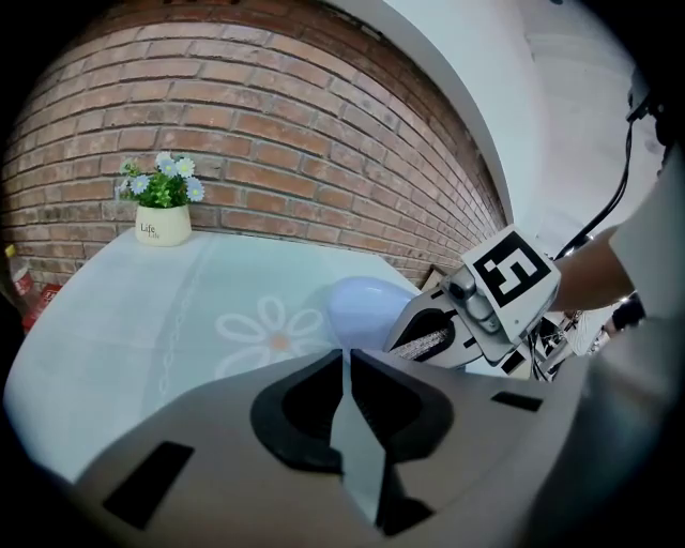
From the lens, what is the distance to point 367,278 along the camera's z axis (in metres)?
0.333

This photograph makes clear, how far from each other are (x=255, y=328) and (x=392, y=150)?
58.8cm

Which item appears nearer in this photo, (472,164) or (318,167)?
(318,167)

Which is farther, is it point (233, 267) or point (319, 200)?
point (319, 200)

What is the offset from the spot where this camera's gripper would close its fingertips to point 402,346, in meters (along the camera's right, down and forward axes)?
(0.053, 0.020, 0.039)

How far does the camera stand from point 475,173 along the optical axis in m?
0.670

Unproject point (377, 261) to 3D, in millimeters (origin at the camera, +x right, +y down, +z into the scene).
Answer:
(121, -39, 555)

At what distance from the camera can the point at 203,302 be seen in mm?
177

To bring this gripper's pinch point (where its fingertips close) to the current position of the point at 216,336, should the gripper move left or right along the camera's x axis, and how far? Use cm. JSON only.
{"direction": "left", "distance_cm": 15.0}

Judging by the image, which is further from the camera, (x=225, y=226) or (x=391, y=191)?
(x=391, y=191)

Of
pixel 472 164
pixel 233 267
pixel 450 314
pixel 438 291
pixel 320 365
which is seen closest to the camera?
pixel 320 365

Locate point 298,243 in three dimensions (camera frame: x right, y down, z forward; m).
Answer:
(-0.129, -0.085, 0.456)

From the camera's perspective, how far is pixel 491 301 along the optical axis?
105 mm

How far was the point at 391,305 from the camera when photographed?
1.059 feet

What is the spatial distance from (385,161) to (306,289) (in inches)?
18.27

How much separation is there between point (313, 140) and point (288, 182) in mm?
124

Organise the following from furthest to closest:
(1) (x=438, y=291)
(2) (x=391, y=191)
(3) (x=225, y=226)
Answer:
(2) (x=391, y=191) → (3) (x=225, y=226) → (1) (x=438, y=291)

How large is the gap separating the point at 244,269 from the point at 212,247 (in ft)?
0.350

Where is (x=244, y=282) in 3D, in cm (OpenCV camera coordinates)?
(-16.1, 1.5, 24.3)

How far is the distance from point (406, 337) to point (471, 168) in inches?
38.72

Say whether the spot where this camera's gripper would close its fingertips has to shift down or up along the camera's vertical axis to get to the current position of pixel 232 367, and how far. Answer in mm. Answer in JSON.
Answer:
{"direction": "down", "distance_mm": 41}

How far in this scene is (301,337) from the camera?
7.69 inches

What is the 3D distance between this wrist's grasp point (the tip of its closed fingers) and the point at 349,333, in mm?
121

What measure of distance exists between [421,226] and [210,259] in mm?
772

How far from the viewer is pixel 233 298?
0.206 metres

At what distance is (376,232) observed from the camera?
593mm

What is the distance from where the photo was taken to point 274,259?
1.105 ft
